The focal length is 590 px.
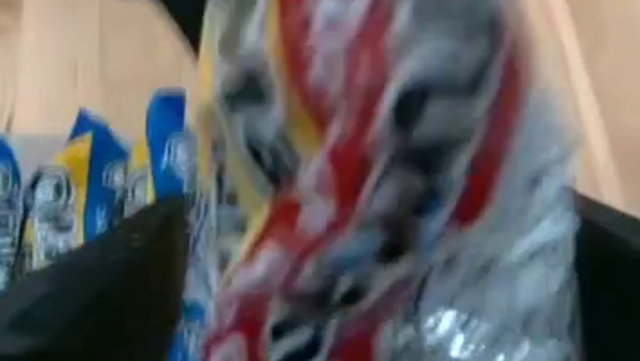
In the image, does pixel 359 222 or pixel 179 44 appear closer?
pixel 359 222

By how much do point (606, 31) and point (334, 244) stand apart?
330 mm

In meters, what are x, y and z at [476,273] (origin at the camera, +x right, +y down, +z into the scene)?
(0.021, 0.012, 0.079)

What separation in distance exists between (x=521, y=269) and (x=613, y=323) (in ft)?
0.052

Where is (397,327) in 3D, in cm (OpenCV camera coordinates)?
(1.0, 1.9, 7.9)

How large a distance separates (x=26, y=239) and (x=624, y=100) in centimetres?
31.3

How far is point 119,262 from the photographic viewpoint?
7.5 cm

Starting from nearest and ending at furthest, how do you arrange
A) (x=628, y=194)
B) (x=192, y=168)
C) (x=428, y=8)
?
(x=428, y=8) → (x=192, y=168) → (x=628, y=194)

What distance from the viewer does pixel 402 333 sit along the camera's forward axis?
7.9cm

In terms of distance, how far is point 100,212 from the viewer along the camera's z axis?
22.1cm

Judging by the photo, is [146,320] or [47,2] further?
[47,2]

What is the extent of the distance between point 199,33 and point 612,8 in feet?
1.036

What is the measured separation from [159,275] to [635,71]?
33.2cm

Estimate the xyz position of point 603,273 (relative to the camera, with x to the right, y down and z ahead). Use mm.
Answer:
(40, 13, 85)

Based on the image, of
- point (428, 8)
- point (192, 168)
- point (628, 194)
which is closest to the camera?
point (428, 8)

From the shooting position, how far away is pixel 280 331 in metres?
0.080

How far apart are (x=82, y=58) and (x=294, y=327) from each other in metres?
0.299

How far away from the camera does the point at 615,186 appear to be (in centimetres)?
31.9

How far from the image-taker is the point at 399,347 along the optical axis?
0.080 metres

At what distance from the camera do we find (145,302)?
0.274 feet

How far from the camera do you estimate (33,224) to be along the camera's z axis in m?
0.217

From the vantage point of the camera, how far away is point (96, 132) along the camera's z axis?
0.753 feet

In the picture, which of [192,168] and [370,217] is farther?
[192,168]
